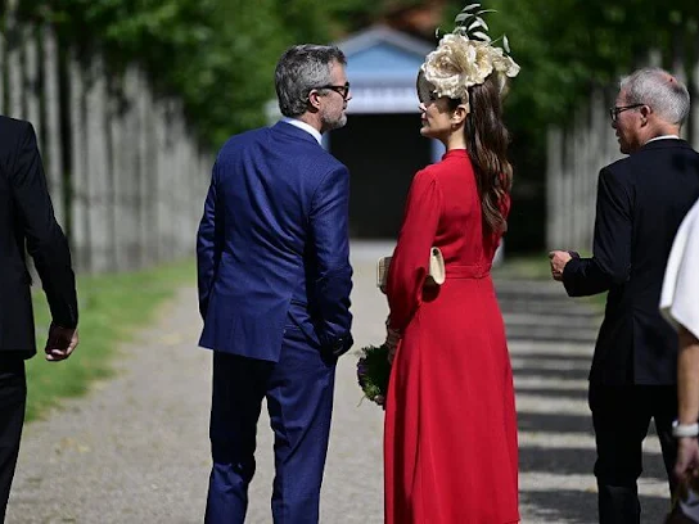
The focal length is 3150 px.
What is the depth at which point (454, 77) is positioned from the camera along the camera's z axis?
10954mm

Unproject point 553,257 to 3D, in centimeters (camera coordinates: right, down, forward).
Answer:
(75, -2, 1169)

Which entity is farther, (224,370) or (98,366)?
(98,366)

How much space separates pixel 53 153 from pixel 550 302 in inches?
302

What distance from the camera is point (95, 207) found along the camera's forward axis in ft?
166

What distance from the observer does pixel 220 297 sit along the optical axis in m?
11.3

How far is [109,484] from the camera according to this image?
1637 cm

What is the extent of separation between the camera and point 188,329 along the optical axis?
34665 mm

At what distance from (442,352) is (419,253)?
16.4 inches

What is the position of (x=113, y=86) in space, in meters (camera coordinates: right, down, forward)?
(-4.22, -3.14, 56.43)

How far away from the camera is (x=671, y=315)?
8107 millimetres

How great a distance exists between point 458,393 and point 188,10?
4035cm

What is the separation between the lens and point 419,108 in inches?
444

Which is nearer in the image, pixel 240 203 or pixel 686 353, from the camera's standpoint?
pixel 686 353

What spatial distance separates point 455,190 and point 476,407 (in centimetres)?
77

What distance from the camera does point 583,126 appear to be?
7281 cm

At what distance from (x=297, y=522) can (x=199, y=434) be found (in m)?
8.59

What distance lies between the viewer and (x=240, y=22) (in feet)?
232

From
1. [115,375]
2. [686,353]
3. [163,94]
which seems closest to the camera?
[686,353]

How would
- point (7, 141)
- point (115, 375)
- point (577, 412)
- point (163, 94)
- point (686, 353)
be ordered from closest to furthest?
1. point (686, 353)
2. point (7, 141)
3. point (577, 412)
4. point (115, 375)
5. point (163, 94)

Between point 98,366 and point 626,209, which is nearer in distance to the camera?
point 626,209

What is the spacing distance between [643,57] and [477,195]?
130ft

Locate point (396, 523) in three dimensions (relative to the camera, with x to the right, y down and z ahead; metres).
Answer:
(0.16, 0.91, 10.94)
